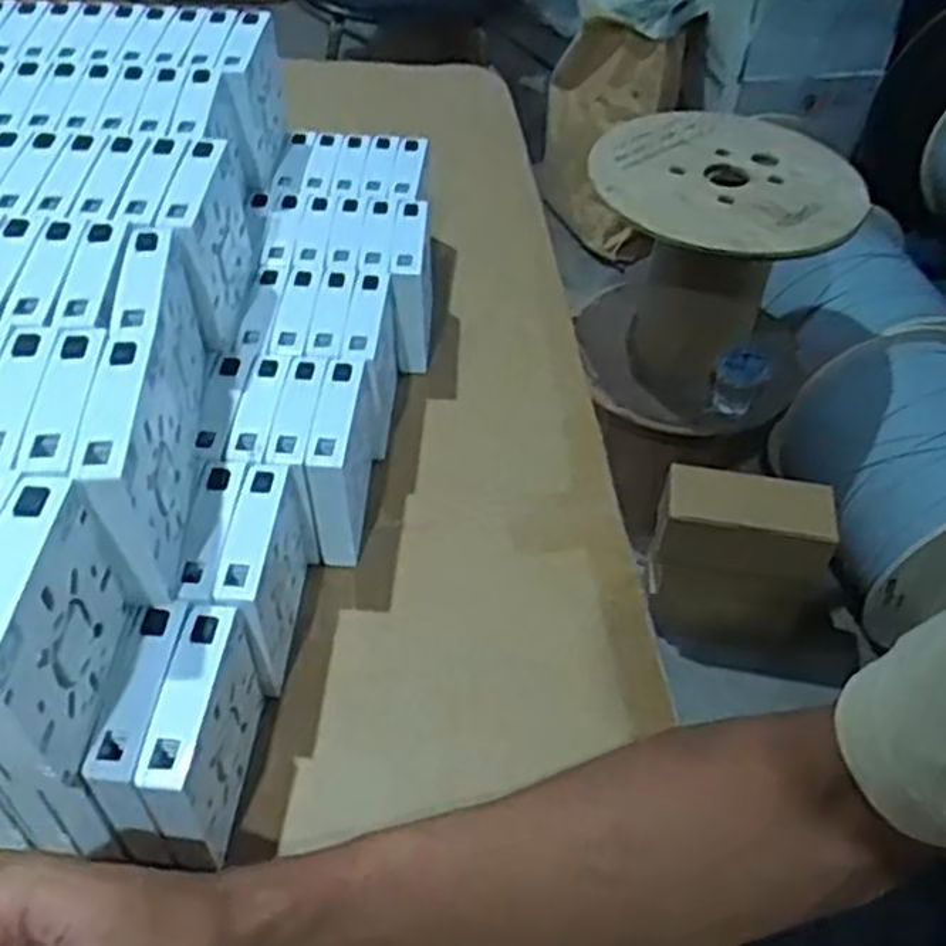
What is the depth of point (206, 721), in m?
0.403
